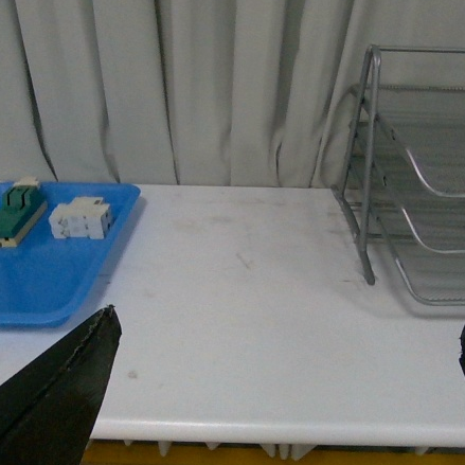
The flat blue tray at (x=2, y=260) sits 563 mm from the camera.
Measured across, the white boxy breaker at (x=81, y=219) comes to 87 mm.
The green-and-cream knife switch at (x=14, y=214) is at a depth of 612 mm.
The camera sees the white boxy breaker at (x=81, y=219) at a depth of 595 mm.
